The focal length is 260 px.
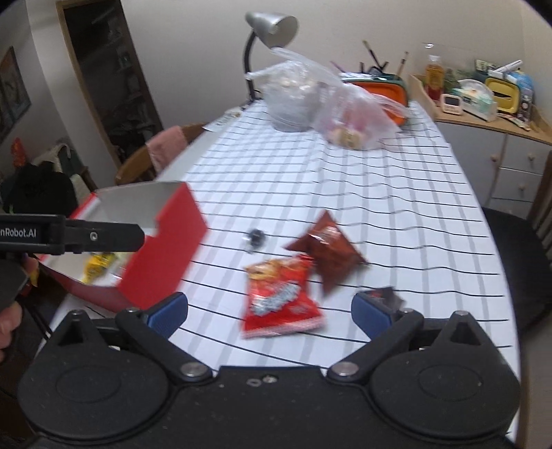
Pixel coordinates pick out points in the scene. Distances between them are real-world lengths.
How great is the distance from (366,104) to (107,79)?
341.8cm

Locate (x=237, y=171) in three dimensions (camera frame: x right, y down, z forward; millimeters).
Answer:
(-80, -150, 592)

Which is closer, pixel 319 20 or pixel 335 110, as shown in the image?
pixel 335 110

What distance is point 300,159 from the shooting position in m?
0.576

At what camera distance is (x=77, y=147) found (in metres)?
1.527

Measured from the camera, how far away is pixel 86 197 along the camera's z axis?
1.597 metres

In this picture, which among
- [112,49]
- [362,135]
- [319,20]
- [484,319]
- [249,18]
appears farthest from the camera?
[112,49]

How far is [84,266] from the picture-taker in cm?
44.4

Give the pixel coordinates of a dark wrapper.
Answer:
[385,295]

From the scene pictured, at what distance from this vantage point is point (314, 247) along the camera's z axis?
32.2cm

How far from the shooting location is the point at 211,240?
438 millimetres

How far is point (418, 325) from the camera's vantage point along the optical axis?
75 millimetres

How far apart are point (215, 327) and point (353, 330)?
6.88 inches

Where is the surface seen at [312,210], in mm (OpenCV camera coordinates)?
(71, -43, 442)

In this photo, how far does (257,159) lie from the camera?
618 millimetres

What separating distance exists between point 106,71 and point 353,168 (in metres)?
3.475

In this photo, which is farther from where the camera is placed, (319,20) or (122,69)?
(122,69)

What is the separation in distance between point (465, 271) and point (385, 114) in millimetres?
375
